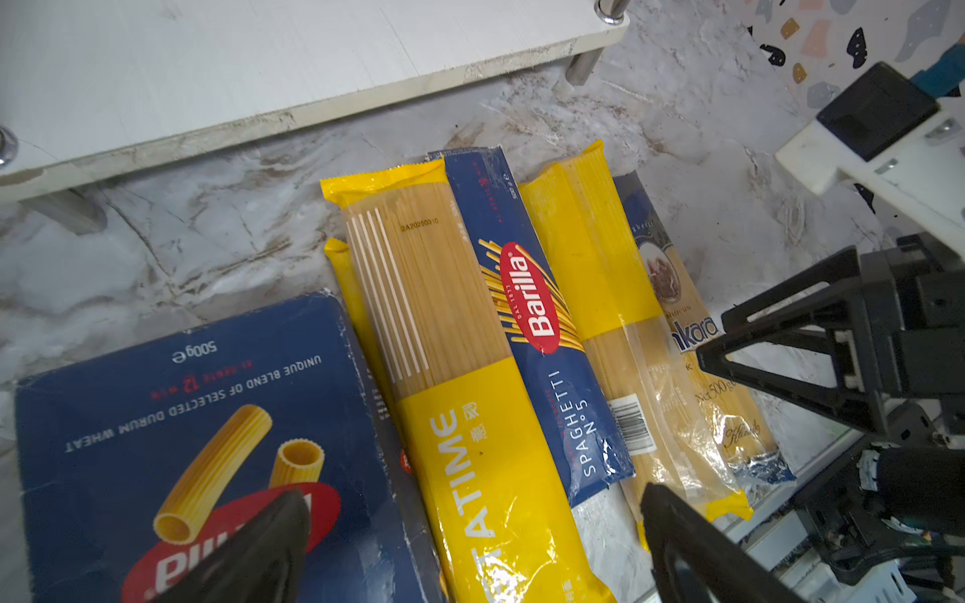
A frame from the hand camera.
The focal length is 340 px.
Is 7.8 inches more than the distance from the fingertips to the wide Barilla box at (578, 423)? Yes or no?
yes
